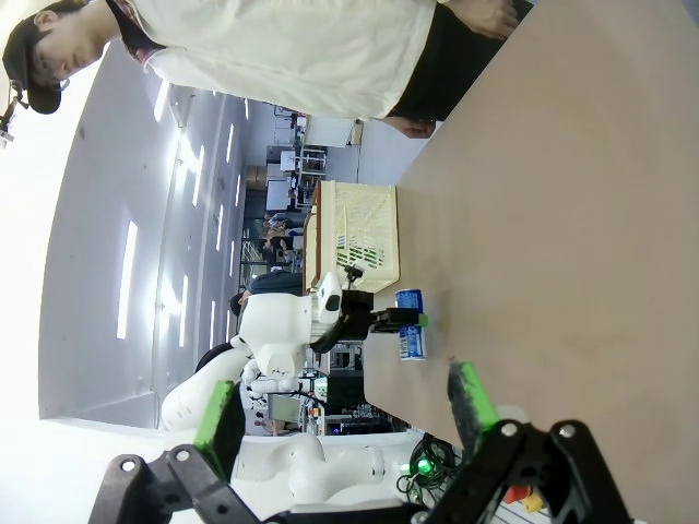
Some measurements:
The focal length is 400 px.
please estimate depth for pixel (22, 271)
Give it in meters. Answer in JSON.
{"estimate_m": 1.60}
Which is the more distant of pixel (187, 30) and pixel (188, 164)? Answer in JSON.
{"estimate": "pixel (188, 164)"}
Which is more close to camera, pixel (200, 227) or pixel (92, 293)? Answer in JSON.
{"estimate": "pixel (92, 293)"}
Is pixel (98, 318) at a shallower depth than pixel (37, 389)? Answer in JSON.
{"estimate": false}
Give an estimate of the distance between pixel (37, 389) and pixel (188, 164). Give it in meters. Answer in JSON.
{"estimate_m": 3.10}
